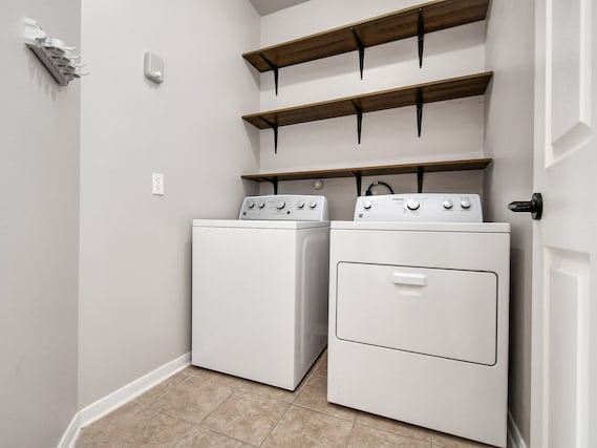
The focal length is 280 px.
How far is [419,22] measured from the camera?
6.03 ft

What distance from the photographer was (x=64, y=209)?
39.9 inches

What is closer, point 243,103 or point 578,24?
point 578,24

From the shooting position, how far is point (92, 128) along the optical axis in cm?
118

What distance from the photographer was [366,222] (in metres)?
1.27

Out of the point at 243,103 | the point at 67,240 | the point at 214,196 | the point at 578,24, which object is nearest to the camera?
the point at 578,24

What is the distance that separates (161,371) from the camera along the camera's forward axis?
1.51 m

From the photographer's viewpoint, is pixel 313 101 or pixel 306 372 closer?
pixel 306 372

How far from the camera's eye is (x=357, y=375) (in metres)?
1.28

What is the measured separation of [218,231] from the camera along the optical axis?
1598 mm

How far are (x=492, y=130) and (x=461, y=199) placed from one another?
454 mm

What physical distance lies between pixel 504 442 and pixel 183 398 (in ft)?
4.62

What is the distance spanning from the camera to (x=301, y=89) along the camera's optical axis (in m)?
2.37

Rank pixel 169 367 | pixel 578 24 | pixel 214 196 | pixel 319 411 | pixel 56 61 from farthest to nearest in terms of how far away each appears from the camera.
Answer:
pixel 214 196 → pixel 169 367 → pixel 319 411 → pixel 56 61 → pixel 578 24

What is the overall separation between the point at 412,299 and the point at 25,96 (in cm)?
149

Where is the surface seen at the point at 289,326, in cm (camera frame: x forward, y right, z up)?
(143, -5, -53)

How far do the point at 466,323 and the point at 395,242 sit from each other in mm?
415

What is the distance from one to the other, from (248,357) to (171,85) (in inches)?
63.0

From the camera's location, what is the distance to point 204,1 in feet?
6.06

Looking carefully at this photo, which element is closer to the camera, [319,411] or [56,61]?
[56,61]

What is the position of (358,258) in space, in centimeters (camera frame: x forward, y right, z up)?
(128, 27, -16)

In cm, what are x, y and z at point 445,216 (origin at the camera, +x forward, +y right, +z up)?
(151, 79, 4)

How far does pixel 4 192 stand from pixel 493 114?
82.0 inches
